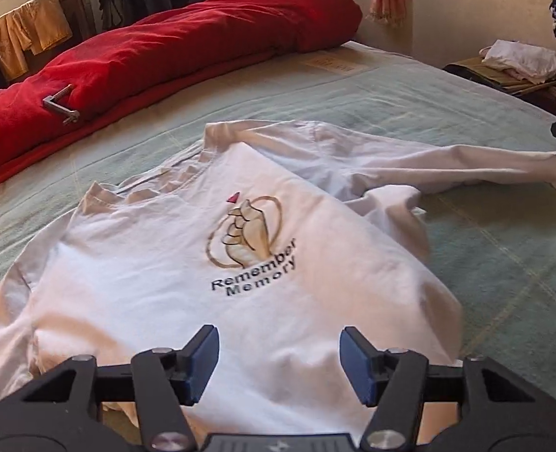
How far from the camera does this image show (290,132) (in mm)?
470

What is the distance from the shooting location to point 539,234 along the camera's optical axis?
300mm

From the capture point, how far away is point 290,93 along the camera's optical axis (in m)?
0.615

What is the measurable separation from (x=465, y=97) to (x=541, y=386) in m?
0.535

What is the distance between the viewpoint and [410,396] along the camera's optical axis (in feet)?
0.239

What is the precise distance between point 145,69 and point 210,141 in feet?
1.023

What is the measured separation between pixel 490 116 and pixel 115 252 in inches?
22.72

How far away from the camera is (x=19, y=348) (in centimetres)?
25.4

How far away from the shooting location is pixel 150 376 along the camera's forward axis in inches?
3.28

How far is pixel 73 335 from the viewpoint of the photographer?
9.33 inches

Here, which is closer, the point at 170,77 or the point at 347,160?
the point at 347,160

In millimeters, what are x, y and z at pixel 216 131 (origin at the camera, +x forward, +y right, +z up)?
(486, -84, 129)

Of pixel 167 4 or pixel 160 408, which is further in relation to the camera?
pixel 167 4

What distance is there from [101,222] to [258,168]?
0.192 m

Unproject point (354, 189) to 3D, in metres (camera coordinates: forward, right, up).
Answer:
(0.357, 0.075, 0.037)

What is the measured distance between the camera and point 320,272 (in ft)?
0.795
